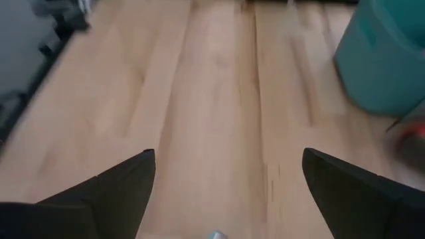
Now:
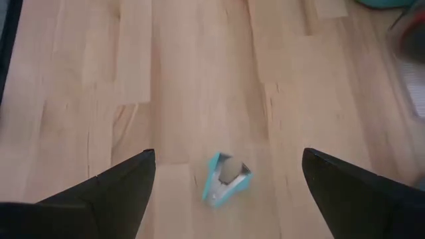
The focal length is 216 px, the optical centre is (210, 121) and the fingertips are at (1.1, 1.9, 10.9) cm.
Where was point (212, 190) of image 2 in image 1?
out of view
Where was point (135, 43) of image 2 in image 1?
[152, 106]
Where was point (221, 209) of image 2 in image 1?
out of view
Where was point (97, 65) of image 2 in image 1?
[112, 120]
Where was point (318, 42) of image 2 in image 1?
[320, 133]
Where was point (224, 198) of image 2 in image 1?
out of view
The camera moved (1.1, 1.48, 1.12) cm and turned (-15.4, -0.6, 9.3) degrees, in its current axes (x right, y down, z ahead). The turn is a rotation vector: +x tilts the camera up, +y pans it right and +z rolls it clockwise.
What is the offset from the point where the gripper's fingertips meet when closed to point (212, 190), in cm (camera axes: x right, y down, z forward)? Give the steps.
Match in image 1: out of view, so can't triangulate
Depth by eye ≈ 22.4 cm
Right of the camera = (x − centre x) × depth ÷ focal length = (212 − 210) × 22.4 ÷ 216 = 0.2 cm
Down from the camera = (y − centre y) × depth ÷ focal length = (190 − 121) × 22.4 ÷ 216 = 7.2 cm
Offset = (right, down, depth) − fingertips = (0.2, 7.2, 22.4) − (1.1, 1.9, 10.9) = (-0.9, 5.3, 11.5) cm
If I closed now, would that point be between the fingertips? no
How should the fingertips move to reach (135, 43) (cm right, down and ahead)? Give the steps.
Match in image 1: (152, 106)
Lens distortion: small, but the shift is too small to rely on once the turn is undone
Depth by eye ≈ 29.5 cm
Right of the camera = (x − centre x) × depth ÷ focal length = (135 − 210) × 29.5 ÷ 216 = -10.2 cm
Down from the camera = (y − centre y) × depth ÷ focal length = (43 − 121) × 29.5 ÷ 216 = -10.7 cm
Offset = (right, down, depth) − fingertips = (-10.2, -10.7, 29.5) − (1.1, 1.9, 10.9) = (-11.3, -12.6, 18.6) cm
If I closed now, would that point be between the fingertips? no
